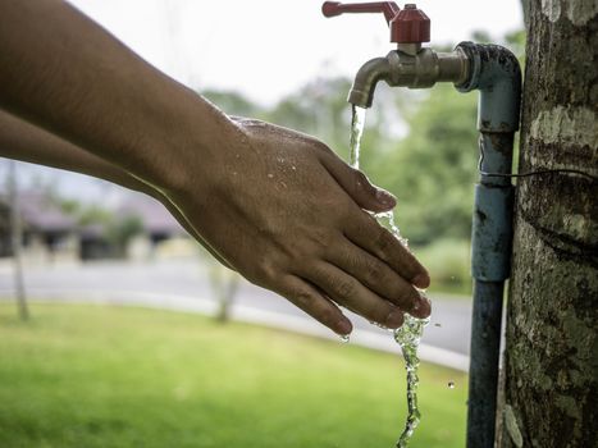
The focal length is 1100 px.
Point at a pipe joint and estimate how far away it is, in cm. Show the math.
Pixel: (493, 86)
Edge pixels: (483, 44), (505, 131)
Size in pixels = √((505 - 483)² + (131 - 44)²) = 90 px
Actual size ≈ 6.0 cm
Depth = focal length · actual size / size in pixels = 1100 · 6.0 / 90 = 73.3 cm
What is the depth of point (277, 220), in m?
0.684
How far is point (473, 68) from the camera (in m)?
0.734
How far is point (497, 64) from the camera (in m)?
0.730
